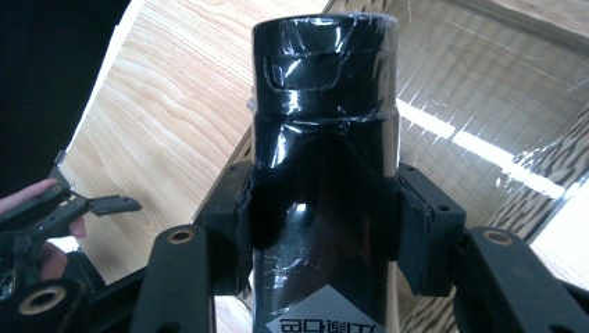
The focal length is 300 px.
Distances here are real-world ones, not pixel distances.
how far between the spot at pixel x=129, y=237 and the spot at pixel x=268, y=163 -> Straight line: 32.0 cm.
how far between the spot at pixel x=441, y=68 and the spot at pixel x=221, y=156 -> Straight line: 20.1 cm.
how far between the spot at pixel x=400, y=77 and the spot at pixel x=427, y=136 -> Straight line: 5.0 cm.
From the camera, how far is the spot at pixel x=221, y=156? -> About 29.1 cm from the camera.
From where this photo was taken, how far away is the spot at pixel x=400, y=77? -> Looks like 23.1 cm.
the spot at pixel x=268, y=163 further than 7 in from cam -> no
